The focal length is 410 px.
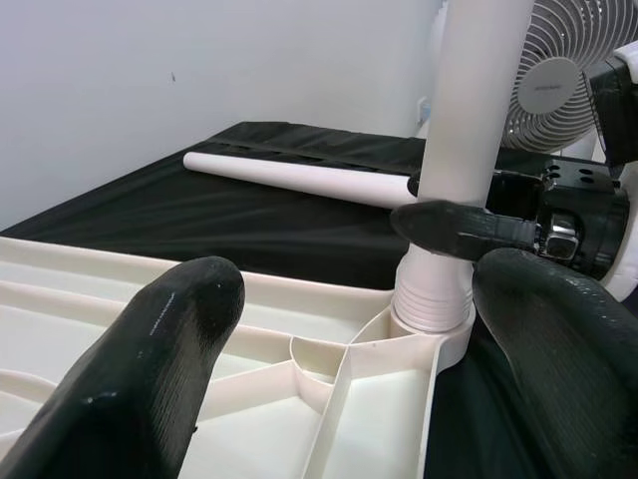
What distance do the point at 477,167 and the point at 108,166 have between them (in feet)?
1.710

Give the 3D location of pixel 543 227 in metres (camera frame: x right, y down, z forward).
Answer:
(0.108, -0.004, 0.198)

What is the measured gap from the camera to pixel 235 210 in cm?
49.5

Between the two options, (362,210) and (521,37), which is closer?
(521,37)

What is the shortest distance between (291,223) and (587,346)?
39.6cm

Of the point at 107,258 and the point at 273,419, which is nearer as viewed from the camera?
the point at 273,419

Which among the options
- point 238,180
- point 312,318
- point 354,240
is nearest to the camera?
point 312,318

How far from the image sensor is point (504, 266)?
8.9 centimetres

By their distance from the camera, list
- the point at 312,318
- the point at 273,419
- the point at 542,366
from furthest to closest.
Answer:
the point at 312,318 > the point at 273,419 > the point at 542,366

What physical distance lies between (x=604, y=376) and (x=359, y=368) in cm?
20.6

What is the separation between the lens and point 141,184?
56.2 centimetres

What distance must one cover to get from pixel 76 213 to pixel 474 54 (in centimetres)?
49.2

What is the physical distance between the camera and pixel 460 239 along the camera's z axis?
19.6 centimetres

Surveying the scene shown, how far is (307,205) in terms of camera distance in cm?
47.9

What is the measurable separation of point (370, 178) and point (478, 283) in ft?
1.210

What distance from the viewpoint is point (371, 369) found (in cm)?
25.6

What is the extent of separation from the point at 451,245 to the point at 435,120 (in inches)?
2.44

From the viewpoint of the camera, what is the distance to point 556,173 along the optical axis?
20.8 cm

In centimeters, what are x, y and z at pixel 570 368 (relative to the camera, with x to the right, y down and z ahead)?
(4.1, 2.2, 6.8)

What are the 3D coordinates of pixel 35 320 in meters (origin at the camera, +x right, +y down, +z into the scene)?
(-0.242, 0.072, 0.342)

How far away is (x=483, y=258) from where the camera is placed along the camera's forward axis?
9.9cm

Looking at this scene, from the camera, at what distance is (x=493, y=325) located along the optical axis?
0.094 metres

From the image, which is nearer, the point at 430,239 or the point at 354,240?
the point at 430,239
